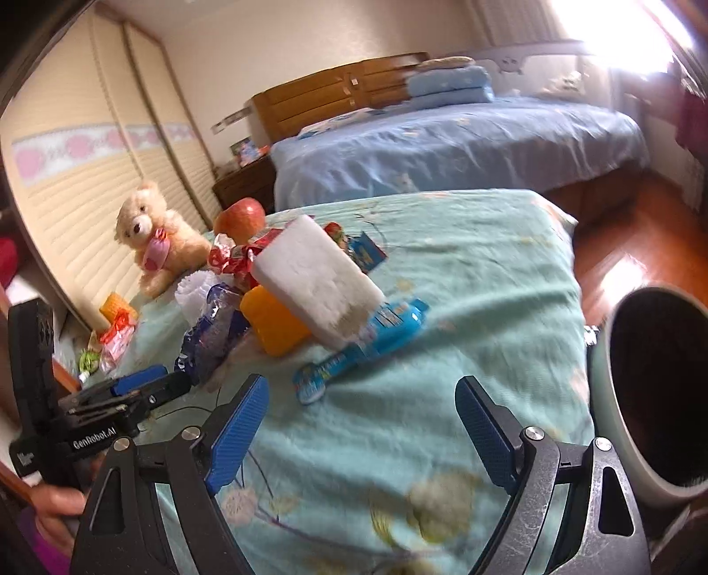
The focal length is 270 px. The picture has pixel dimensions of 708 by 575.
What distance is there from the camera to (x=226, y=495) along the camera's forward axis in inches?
5.13

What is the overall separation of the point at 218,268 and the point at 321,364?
0.662 feet

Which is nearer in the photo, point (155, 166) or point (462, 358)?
point (462, 358)

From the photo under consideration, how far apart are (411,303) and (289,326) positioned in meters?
0.088

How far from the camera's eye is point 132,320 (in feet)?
1.166

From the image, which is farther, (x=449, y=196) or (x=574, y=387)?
(x=449, y=196)

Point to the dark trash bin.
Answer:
[655,398]

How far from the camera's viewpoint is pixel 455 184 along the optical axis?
53.3 centimetres

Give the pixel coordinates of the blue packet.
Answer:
[368, 341]

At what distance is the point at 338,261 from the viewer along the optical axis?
0.169 metres

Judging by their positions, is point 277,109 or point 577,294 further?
point 277,109

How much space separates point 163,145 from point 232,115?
3.069ft

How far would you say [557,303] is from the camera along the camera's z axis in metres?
0.159

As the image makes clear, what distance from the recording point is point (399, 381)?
0.163 m

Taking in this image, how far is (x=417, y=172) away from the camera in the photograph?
19.97 inches

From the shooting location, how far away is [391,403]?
0.504 feet

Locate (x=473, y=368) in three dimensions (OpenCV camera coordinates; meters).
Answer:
(0.070, 0.040, 0.154)

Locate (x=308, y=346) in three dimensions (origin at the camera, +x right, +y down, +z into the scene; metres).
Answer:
(-0.040, 0.034, 0.210)

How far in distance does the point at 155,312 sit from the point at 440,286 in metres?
0.454
